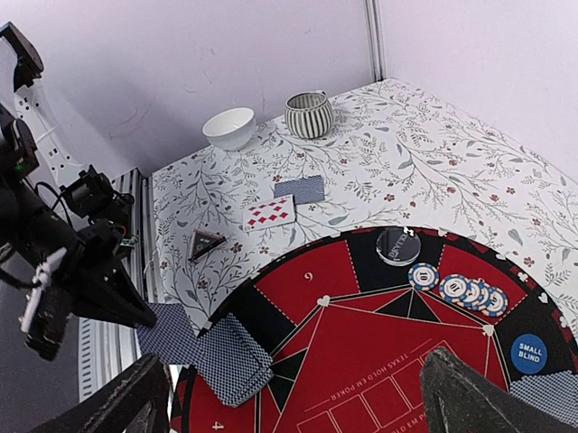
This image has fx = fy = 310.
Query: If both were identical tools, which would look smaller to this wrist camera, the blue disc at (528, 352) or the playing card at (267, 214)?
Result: the playing card
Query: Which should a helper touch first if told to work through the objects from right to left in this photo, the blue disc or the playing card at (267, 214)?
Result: the blue disc
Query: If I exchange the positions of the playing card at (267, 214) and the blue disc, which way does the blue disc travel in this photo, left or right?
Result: left
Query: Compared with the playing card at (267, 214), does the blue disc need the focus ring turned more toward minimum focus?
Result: yes
